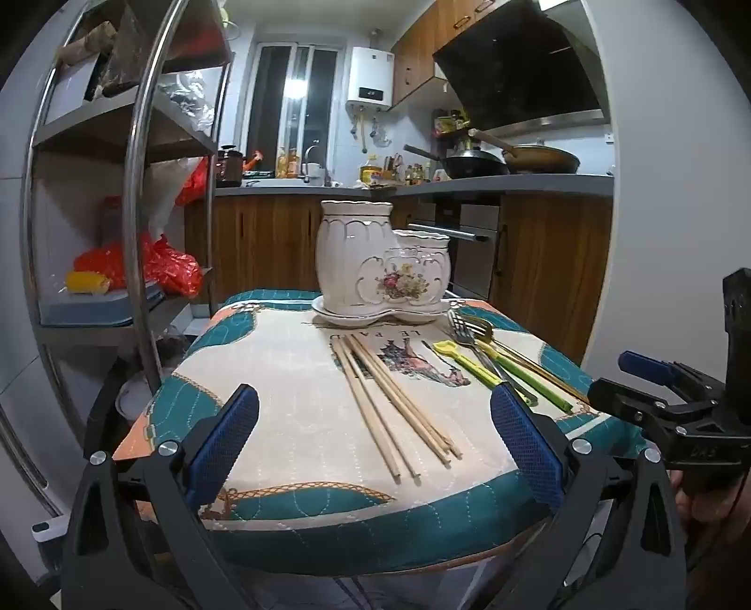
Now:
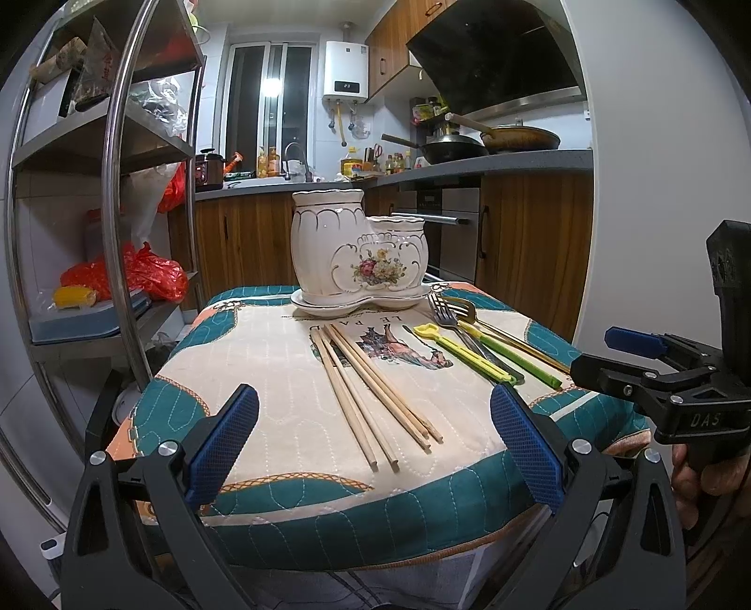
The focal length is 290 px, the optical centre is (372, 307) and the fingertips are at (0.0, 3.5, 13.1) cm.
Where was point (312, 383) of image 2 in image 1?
[335, 393]
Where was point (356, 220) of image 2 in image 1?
[384, 233]
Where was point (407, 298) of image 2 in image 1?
[427, 313]
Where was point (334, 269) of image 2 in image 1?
[359, 280]
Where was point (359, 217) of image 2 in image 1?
[387, 230]
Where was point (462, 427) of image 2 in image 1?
[480, 444]
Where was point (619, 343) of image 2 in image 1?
[632, 368]
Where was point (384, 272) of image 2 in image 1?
[406, 286]
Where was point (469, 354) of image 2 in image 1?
[486, 374]
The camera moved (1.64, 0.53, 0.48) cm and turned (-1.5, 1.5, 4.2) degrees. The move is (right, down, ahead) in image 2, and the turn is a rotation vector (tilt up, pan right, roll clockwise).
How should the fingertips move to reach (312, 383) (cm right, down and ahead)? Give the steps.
Same point in image 1: (335, 393)
Lens distortion: small
With the camera's turn undone = (335, 393) rotated by (1.5, -1.5, -4.2) degrees = (334, 388)
Shift in x = 334 - 312 = 22 px
Pixels from centre = 334 - 372 = -38 px
Depth = (focal length * move right - pixels from centre * move ahead) / shift = (290 * 1.64 - (-38) * 0.48) / 22 = (475.6 - (-18.24)) / 22 = 493.84 / 22 = 22.4 cm
Right of the camera: about -4.8 cm
Down from the camera: about 6.2 cm
From the fingertips = (right, down, depth) - fingertips = (-4.8, 6.2, 22.4) - (0.0, 3.5, 13.1) = (-4.8, 2.7, 9.3) cm
Is that point where the fingertips would close? no
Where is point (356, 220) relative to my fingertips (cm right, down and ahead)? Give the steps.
Same point in image 1: (384, 233)
Lens distortion: small
With the camera's turn undone = (384, 233) rotated by (1.5, -1.5, -4.2) degrees = (371, 224)
Shift in x = 371 - 356 = 15 px
Pixels from centre = 371 - 372 = -1 px
Depth = (focal length * move right - pixels from centre * move ahead) / shift = (290 * 1.64 - (-1) * 0.48) / 15 = (475.6 - (-0.48)) / 15 = 476.08 / 15 = 31.7 cm
Right of the camera: about -1.8 cm
Down from the camera: about -9.8 cm
From the fingertips = (right, down, depth) - fingertips = (-1.8, -9.8, 31.7) - (0.0, 3.5, 13.1) = (-1.8, -13.3, 18.6) cm
Is that point where the fingertips would close? no
